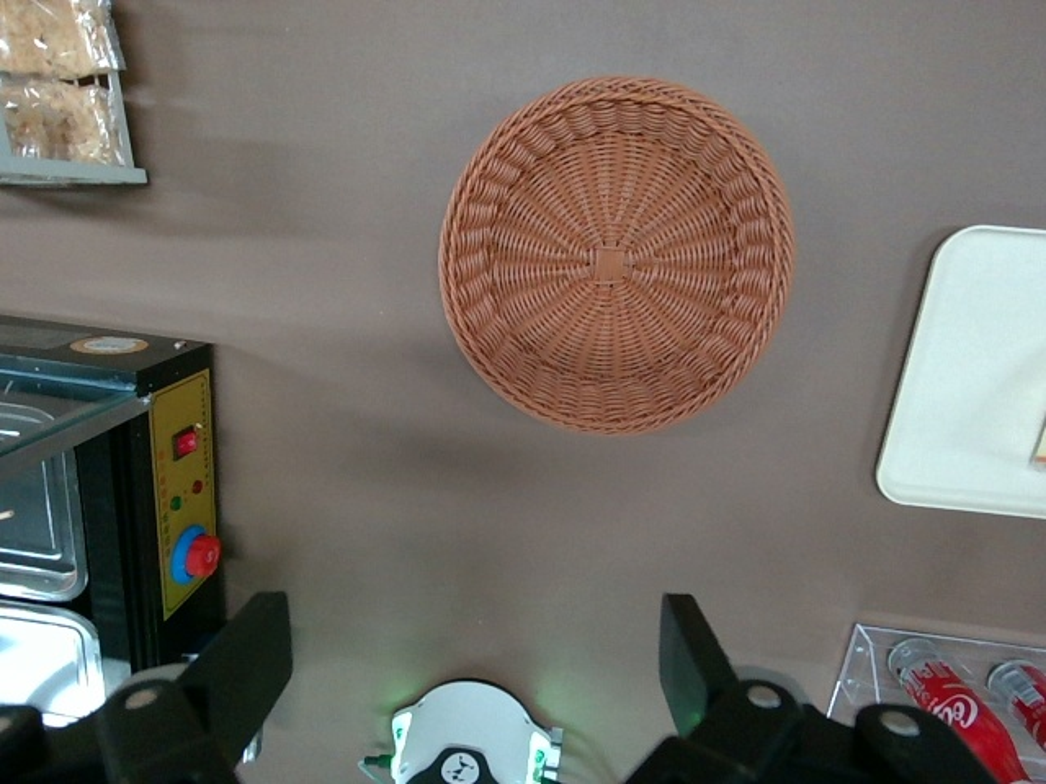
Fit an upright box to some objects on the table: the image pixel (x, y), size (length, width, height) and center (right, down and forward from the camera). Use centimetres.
1. brown wicker basket: [616, 253]; [28.1, 28.0, 6.1]; [7.8, -10.9, 55.2] cm

